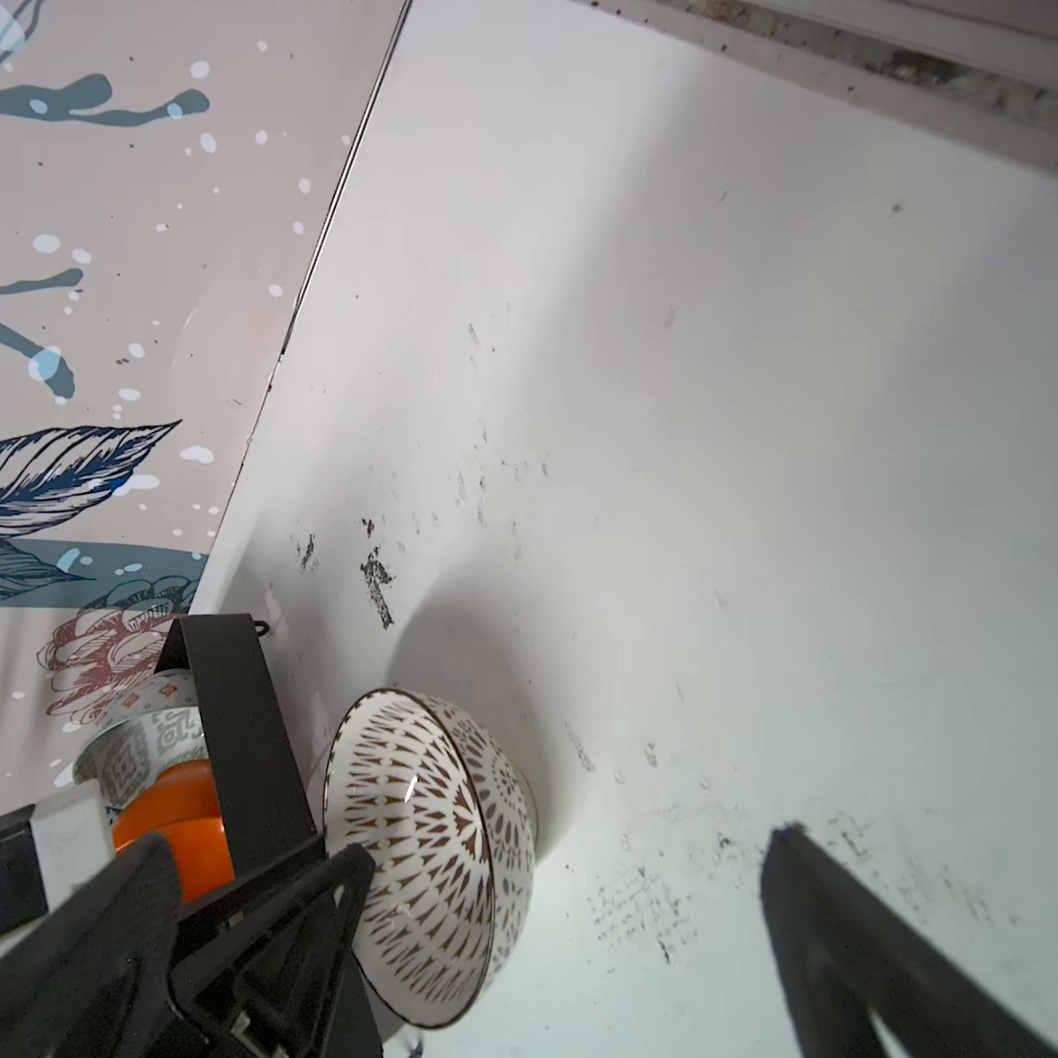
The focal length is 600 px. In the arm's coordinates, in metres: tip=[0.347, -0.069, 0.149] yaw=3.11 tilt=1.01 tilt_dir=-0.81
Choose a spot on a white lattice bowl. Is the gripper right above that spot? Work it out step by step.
White lattice bowl: at (429, 799)
Going straight down, the gripper lands at: (791, 746)
Gap right in the picture ≈ -0.153 m
Gap up in the picture ≈ -0.039 m
Picture right, in the arm's axes = (cos(yaw), sin(yaw)) = (cos(3.11), sin(3.11)) = (-1.000, 0.032)
Picture up, in the arm's axes = (-sin(yaw), cos(yaw)) = (-0.032, -1.000)
Move = gap right × picture right + gap up × picture up = -0.153 × (-1.000, 0.032) + (-0.039) × (-0.032, -1.000) = (0.154, 0.034) m
New position = tip + move = (0.347, -0.069) + (0.154, 0.034) = (0.501, -0.035) m
Distance to move = √(0.154² + 0.034²) = 0.158 m
Lined up (within 0.02 m)? 0.158 ≥ 0.02, so no
